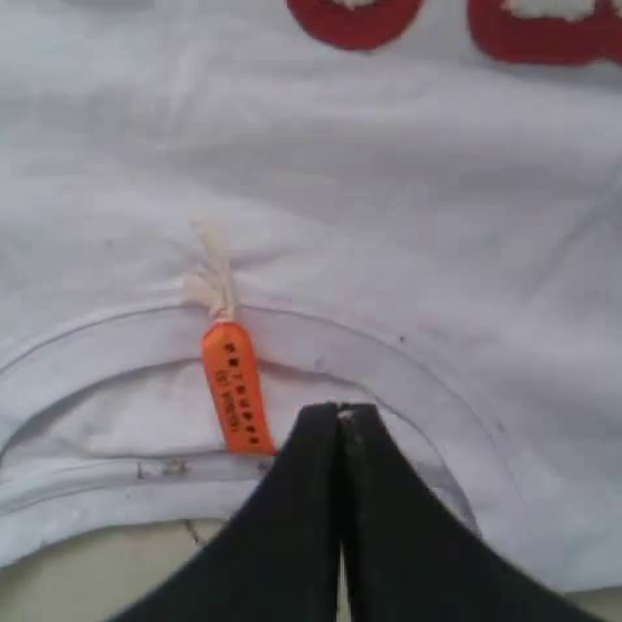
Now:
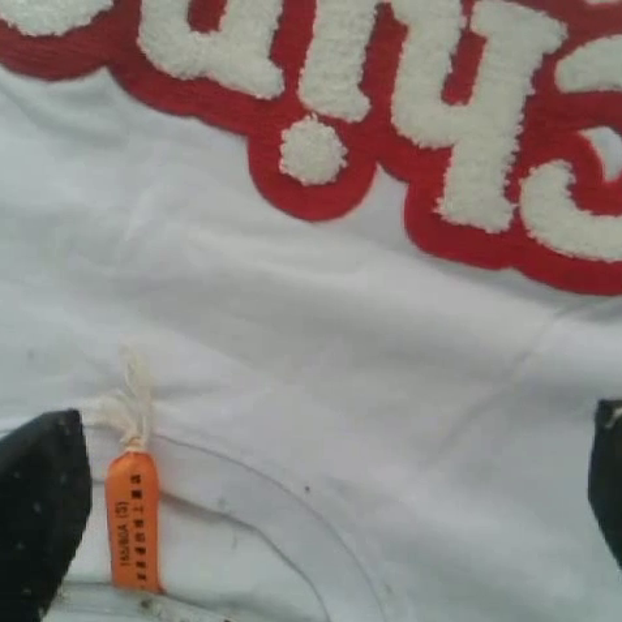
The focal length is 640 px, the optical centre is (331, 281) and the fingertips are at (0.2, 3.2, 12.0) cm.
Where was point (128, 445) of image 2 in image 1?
[216, 317]
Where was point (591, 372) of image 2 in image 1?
out of view
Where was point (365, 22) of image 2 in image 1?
out of view
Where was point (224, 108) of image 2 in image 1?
out of view
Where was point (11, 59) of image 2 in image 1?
out of view
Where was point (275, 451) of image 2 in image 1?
[364, 306]
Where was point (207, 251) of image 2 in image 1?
[261, 107]
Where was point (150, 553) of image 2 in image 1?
[257, 417]
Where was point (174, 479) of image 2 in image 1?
[267, 346]
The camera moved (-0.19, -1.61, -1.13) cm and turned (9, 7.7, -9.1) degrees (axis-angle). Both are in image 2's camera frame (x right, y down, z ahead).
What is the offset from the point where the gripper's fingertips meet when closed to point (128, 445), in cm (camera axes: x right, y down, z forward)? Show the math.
In image 1: (216, 317)
Lens distortion: small
Without the rotation = (216, 317) rotated by (-9, -7.7, 9.1) degrees = (109, 395)
Disparity in y = 395 - 445 = -50 px
Pixels from centre = 395 - 281 = 114 px
Depth = (focal length * move down - pixels from centre * move ahead) / disparity = (640 * (-1.61) - 114 * (-1.13)) / (-50) = (-1030.4 - (-128.82)) / (-50) = -901.58 / (-50) = 18.0 cm
Right of the camera = (x - centre x) * depth / focal length = (128 - 331) * 18.0 / 640 = -5.7 cm
Down from the camera = (y - centre y) * depth / focal length = (445 - 281) * 18.0 / 640 = 4.6 cm
Offset = (right, down, depth) - fingertips = (-5.7, 4.6, 18.0) - (0.2, 3.2, 12.0) = (-5.9, 1.4, 6.0) cm
Between the fingers? no
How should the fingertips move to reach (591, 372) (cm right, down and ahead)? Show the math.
In image 1: out of view, so can't triangulate
Depth by eye ≈ 20.1 cm
Right of the camera = (x - centre x) * depth / focal length = (591 - 331) * 20.1 / 640 = 8.2 cm
Down from the camera = (y - centre y) * depth / focal length = (372 - 281) * 20.1 / 640 = 2.9 cm
Offset = (right, down, depth) - fingertips = (8.2, 2.9, 20.1) - (0.2, 3.2, 12.0) = (8.0, -0.3, 8.1) cm
Between the fingers? no
